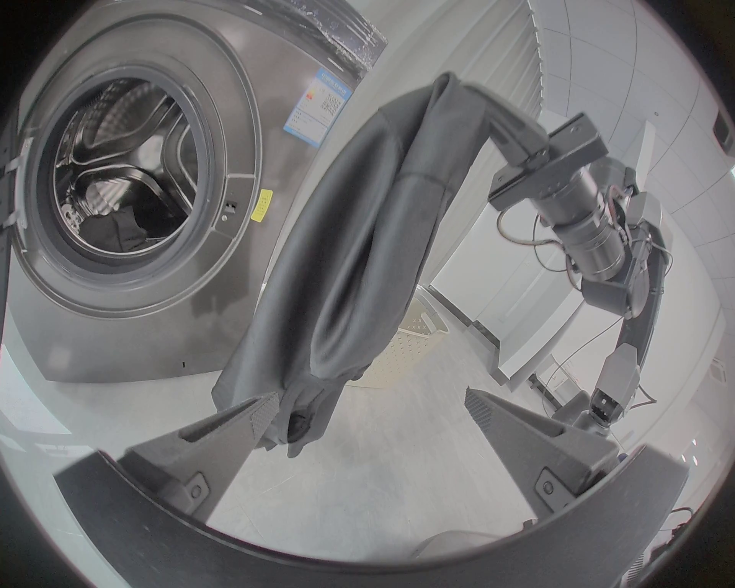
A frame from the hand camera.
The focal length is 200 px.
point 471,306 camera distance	86.7 in
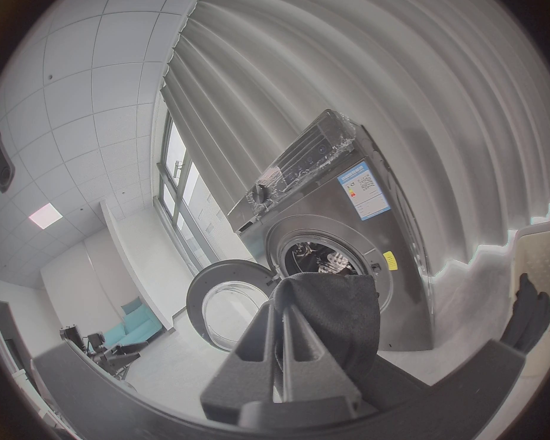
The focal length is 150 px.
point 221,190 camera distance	49.9 in
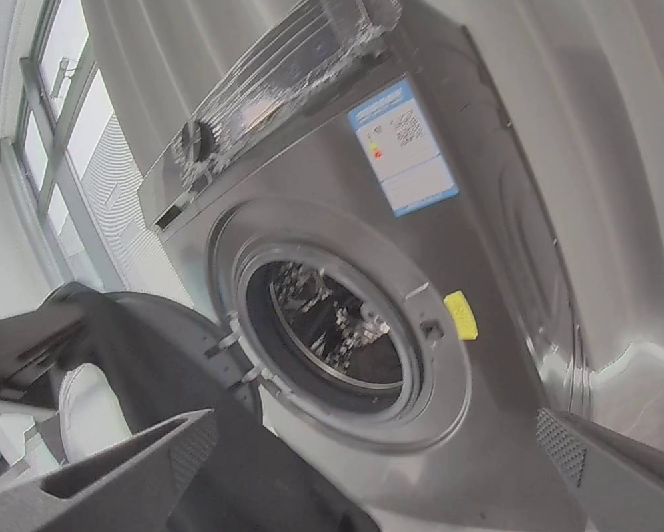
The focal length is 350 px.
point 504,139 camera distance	18.6 in
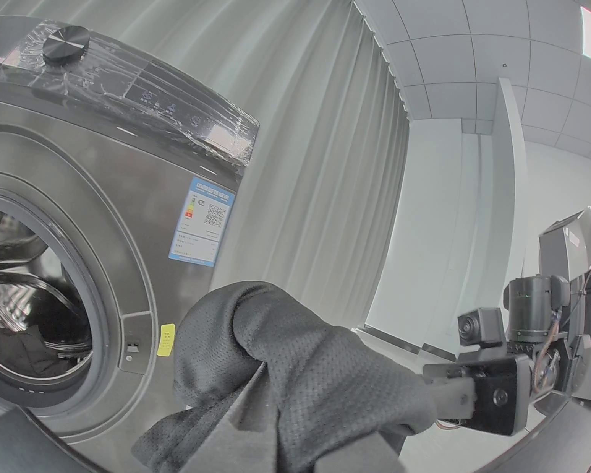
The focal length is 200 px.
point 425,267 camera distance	77.8 in
